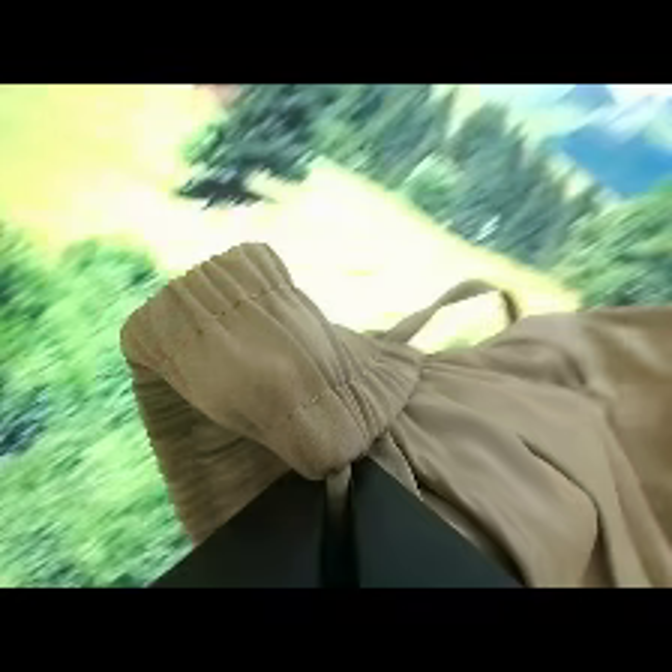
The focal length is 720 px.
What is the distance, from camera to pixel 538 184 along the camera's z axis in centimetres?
42.2

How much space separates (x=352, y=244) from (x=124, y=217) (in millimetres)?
131

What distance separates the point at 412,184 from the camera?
0.42 meters

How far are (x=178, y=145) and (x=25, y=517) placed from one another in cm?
22.5

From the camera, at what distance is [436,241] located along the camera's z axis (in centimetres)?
41.5

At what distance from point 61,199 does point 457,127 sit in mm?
233

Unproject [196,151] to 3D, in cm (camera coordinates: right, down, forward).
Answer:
(-6.8, -11.4, 41.9)

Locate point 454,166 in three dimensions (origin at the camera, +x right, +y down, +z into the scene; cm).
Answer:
(8.2, -10.6, 42.0)

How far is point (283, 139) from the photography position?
421 millimetres

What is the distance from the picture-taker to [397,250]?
0.41m

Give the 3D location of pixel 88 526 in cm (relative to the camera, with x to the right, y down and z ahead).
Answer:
(-12.0, 9.6, 38.6)

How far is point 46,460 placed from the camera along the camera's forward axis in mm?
391

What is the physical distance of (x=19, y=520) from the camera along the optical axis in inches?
15.27

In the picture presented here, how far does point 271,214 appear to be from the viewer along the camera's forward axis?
1.359 ft

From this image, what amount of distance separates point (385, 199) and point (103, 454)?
214 millimetres

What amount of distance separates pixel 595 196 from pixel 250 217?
202mm

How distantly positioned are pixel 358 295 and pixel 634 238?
0.17 m

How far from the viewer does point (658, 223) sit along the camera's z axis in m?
0.42
